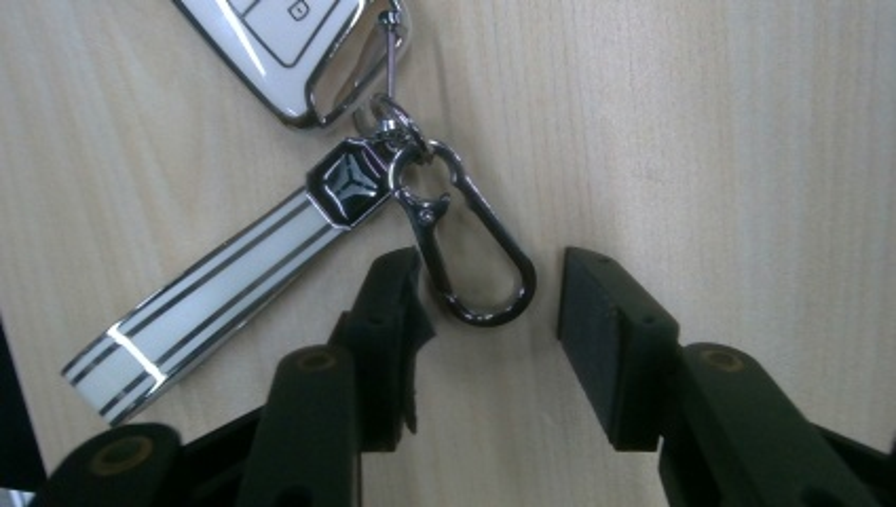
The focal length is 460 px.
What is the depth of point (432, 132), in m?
0.10
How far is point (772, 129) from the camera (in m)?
0.10
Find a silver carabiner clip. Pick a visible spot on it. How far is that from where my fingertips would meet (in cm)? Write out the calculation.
Where the fingertips would meet: pixel (483, 280), depth ≈ 11.2 cm
Silver carabiner clip: pixel (423, 210), depth ≈ 10.2 cm
Ahead = object depth - fingertip depth = 10.2 - 11.2 = -1.0 cm
Right of the fingertips ≈ -1.4 cm
Down from the fingertips ≈ -1.6 cm
Distance = √(ahead² + right² + down²) = √((-1.0)² + (-1.4)² + (-1.6)²) = 2.3 cm
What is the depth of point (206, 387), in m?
0.12
